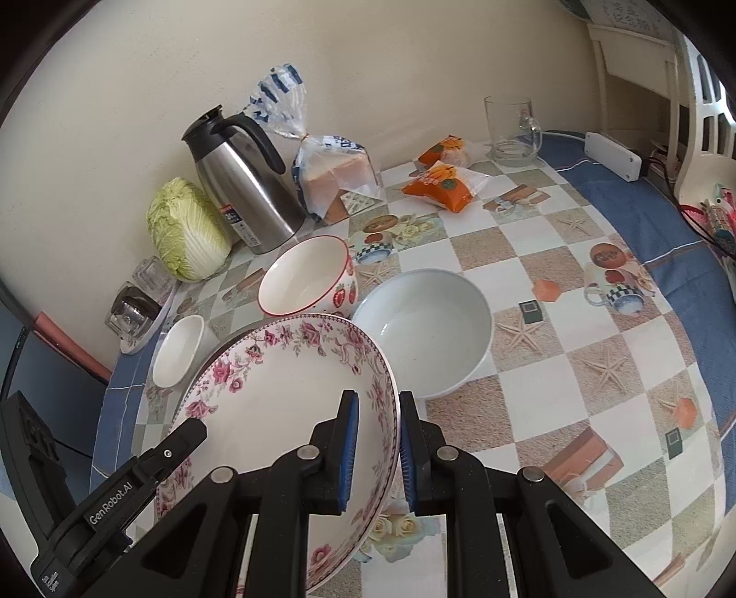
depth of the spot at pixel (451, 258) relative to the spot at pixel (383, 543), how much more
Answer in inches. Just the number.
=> 5.4
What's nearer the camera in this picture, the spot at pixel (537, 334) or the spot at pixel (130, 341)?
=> spot at pixel (537, 334)
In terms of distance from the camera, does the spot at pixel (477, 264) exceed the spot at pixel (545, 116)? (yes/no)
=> No.
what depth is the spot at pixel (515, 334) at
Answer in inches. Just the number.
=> 9.3
